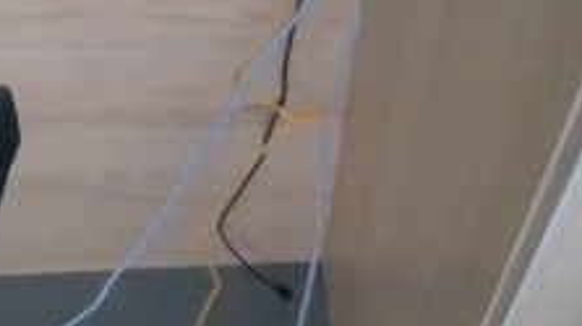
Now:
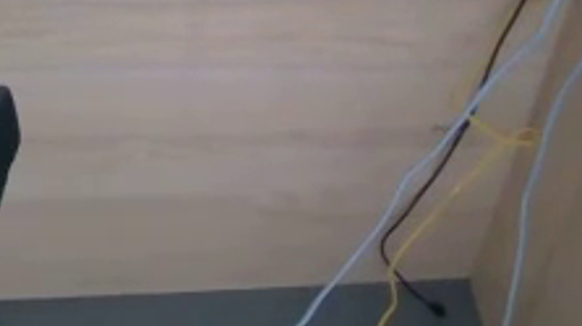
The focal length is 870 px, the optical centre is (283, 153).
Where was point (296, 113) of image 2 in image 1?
[101, 91]
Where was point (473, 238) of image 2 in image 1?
[314, 220]
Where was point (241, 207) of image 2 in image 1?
[69, 187]
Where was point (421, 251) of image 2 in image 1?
[264, 233]
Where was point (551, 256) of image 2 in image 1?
[356, 236]
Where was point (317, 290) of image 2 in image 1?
[162, 272]
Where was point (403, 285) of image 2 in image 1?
[249, 267]
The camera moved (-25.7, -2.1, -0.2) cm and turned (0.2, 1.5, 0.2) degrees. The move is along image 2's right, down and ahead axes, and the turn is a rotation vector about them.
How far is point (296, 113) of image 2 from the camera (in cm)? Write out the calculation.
Match in image 1: (101, 91)
Lens distortion: small
Corrected for the turn = (101, 91) rotated by (-0.2, -1.5, -0.2) degrees = (77, 94)
Disparity in x = 77 - 296 = -219 px
Pixels from centre = 77 - 283 = -206 px
Depth = (focal length * move right - pixels from centre * move ahead) / disparity = (870 * (-25.7) - (-206) * (-0.2)) / (-219) = (-22359 - 41.2) / (-219) = -22400.2 / (-219) = 102.3 cm
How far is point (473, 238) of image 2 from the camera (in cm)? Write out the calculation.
Match in image 1: (314, 220)
Lens distortion: small
Corrected for the turn = (314, 220) rotated by (-0.2, -1.5, -0.2) degrees = (291, 223)
Disparity in x = 291 - 473 = -182 px
Pixels from centre = 291 - 283 = 8 px
Depth = (focal length * move right - pixels from centre * move ahead) / disparity = (870 * (-25.7) - 8 * (-0.2)) / (-182) = (-22359 - (-1.6)) / (-182) = -22357.4 / (-182) = 122.8 cm
